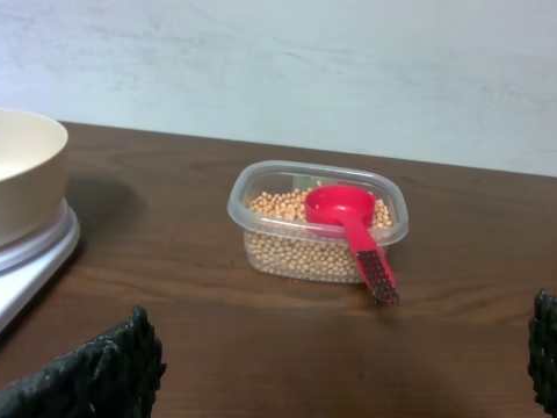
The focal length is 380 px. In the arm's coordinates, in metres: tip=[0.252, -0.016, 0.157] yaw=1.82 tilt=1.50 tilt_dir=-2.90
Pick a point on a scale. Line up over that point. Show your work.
Scale: at (8, 272)
Spot straight below the gripper: below the picture
Offset right in the picture ~ -0.231 m
Offset up in the picture ~ 0.153 m
Picture right, in the arm's axes = (cos(yaw), sin(yaw)) = (cos(1.82), sin(1.82)) = (-0.247, 0.969)
Picture up, in the arm's axes = (-sin(yaw), cos(yaw)) = (-0.969, -0.247)
Move = offset right * picture right + offset up * picture up = -0.231 * (-0.247, 0.969) + 0.153 * (-0.969, -0.247) = (-0.091, -0.262) m
Target = tip + move = (0.252, -0.016) + (-0.091, -0.262) = (0.161, -0.278) m
Distance to move = sqrt((-0.091)**2 + (-0.262)**2) = 0.277 m
Lined up to begin with (within 0.02 m)? 0.277 >= 0.02, so no
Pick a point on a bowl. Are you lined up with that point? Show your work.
Bowl: at (16, 139)
Spot straight below the gripper: below the picture
Offset right in the picture ~ -0.285 m
Offset up in the picture ~ 0.256 m
Picture right, in the arm's axes = (cos(yaw), sin(yaw)) = (cos(1.82), sin(1.82)) = (-0.247, 0.969)
Picture up, in the arm's axes = (-sin(yaw), cos(yaw)) = (-0.969, -0.247)
Move = offset right * picture right + offset up * picture up = -0.285 * (-0.247, 0.969) + 0.256 * (-0.969, -0.247) = (-0.178, -0.339) m
Target = tip + move = (0.252, -0.016) + (-0.178, -0.339) = (0.074, -0.355) m
Distance to move = sqrt((-0.178)**2 + (-0.339)**2) = 0.383 m
Lined up (within 0.02 m)? 0.383 >= 0.02, so no
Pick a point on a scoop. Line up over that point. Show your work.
Scoop: at (339, 204)
Spot straight below the gripper: below the picture
Offset right in the picture ~ 0.014 m
Offset up in the picture ~ 0.246 m
Picture right, in the arm's axes = (cos(yaw), sin(yaw)) = (cos(1.82), sin(1.82)) = (-0.247, 0.969)
Picture up, in the arm's axes = (-sin(yaw), cos(yaw)) = (-0.969, -0.247)
Move = offset right * picture right + offset up * picture up = 0.014 * (-0.247, 0.969) + 0.246 * (-0.969, -0.247) = (-0.242, -0.047) m
Target = tip + move = (0.252, -0.016) + (-0.242, -0.047) = (0.010, -0.063) m
Distance to move = sqrt((-0.242)**2 + (-0.047)**2) = 0.247 m
Lined up to begin with (within 0.02 m)? 0.247 >= 0.02, so no
